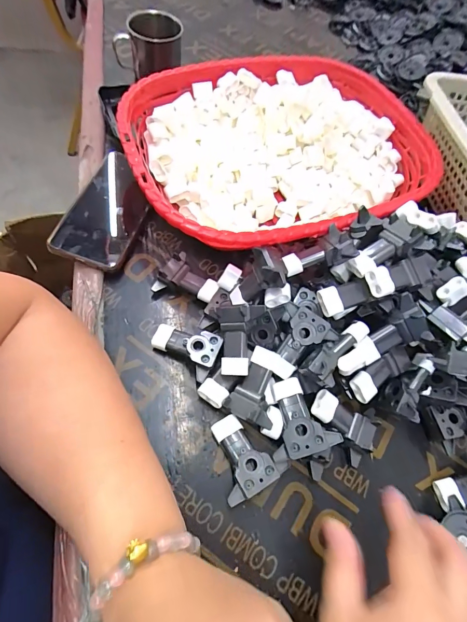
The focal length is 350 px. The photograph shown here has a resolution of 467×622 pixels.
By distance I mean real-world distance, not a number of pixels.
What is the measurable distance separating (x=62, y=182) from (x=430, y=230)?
1.30 metres

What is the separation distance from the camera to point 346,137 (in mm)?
466

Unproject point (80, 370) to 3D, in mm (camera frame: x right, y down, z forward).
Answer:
(-116, 45, 267)

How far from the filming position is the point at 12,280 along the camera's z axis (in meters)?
0.30

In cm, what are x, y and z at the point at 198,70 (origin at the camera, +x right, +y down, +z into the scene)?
(-4.2, -28.6, 41.8)

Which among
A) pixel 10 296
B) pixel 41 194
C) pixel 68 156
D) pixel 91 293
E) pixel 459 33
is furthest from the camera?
pixel 68 156

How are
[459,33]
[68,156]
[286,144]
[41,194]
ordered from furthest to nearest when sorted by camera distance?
[68,156] → [41,194] → [459,33] → [286,144]

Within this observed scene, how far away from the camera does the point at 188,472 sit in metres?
0.30

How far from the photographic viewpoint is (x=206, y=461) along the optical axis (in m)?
0.31

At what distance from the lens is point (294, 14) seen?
71.2 centimetres

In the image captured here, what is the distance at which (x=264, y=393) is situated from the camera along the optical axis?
322mm

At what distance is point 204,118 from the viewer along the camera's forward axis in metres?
0.43

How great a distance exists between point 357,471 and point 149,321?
0.809 feet

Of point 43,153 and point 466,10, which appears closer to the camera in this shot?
point 466,10

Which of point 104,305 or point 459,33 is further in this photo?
point 459,33

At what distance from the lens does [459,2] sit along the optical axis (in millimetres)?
687

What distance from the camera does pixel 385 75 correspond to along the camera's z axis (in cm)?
61.7

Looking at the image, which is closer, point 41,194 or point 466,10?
point 466,10

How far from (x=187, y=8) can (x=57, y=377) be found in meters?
0.70

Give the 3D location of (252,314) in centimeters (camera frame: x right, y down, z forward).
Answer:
(1.8, 0.3, 32.3)

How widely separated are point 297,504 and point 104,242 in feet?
1.04

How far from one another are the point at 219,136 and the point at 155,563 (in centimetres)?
43.3

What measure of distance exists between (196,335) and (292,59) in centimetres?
39.0
